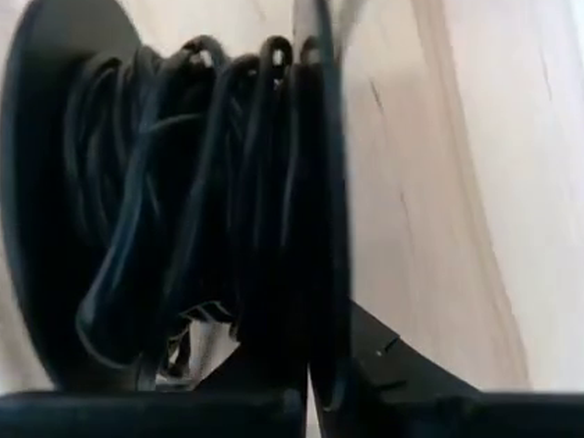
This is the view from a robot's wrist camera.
nearest pick (the black round spool at <170, 188>, the surface at <470, 324>) - The black round spool at <170, 188>
the surface at <498, 313> range from camera - 126 mm
the surface at <561, 68> camera distance - 126 mm
the surface at <456, 320> camera range - 124 mm
range to the surface at <529, 68> - 125 mm
distance the surface at <498, 313> to the black round spool at <170, 188> - 95 mm
depth reading for the surface at <526, 298> - 127 mm
